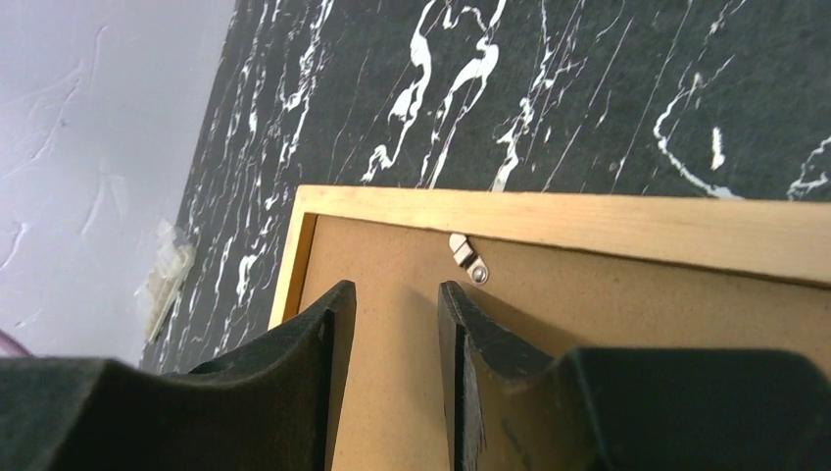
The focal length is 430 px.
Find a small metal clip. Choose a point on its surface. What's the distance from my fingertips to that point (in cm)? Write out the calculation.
Where the fingertips would meet: pixel (393, 290), depth ≈ 14.9 cm
Small metal clip: pixel (468, 260), depth ≈ 15.1 cm
Forward = object depth − fingertip depth = 15.1 − 14.9 = 0.2 cm
Right of the fingertips ≈ 2.6 cm
Down from the fingertips ≈ -1.0 cm
Straight-line distance = √(forward² + right² + down²) = √(0.2² + 2.6² + (-1.0)²) = 2.8 cm
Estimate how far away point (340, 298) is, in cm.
12.4
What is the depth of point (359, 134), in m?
0.241
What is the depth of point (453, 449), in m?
0.106
